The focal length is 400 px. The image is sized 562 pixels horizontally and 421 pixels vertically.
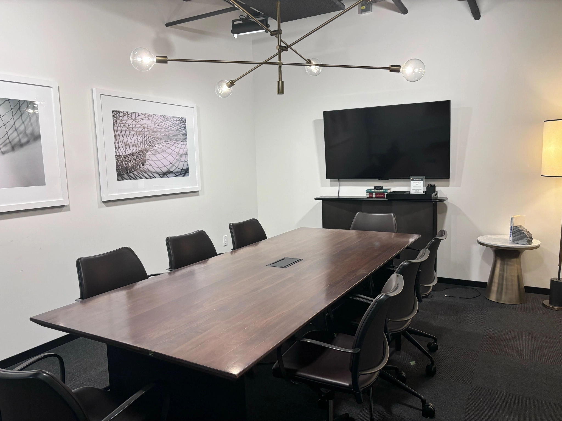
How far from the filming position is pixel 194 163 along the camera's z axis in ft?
15.7

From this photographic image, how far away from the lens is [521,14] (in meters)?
4.02

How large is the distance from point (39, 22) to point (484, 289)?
16.5 feet

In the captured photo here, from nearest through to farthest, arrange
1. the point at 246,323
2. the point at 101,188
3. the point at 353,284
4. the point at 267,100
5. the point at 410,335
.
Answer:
the point at 246,323 < the point at 353,284 < the point at 410,335 < the point at 101,188 < the point at 267,100

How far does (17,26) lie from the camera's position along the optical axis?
3082 millimetres

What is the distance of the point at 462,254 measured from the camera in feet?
14.9

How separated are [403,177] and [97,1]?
3.64 m

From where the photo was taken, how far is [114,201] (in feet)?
12.7

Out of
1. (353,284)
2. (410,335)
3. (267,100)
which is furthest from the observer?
(267,100)

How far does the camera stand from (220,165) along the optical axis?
522 centimetres

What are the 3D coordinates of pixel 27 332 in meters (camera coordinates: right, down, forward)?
(-2.04, 0.99, 3.19)

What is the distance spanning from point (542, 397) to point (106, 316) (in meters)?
2.58

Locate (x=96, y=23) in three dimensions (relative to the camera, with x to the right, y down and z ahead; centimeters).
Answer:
(-170, -173, 365)

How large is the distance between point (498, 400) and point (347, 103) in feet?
12.0

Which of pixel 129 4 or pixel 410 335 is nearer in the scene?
pixel 410 335

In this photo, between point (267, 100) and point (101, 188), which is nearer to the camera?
point (101, 188)

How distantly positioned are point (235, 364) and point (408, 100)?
4083mm

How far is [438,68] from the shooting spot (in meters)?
4.46

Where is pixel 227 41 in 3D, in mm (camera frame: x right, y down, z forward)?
(-713, -2251, 5266)

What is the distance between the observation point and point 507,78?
4160mm

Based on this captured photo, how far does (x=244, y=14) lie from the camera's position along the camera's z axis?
4992 millimetres

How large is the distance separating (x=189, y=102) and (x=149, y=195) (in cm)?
127

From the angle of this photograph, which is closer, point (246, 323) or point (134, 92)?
point (246, 323)
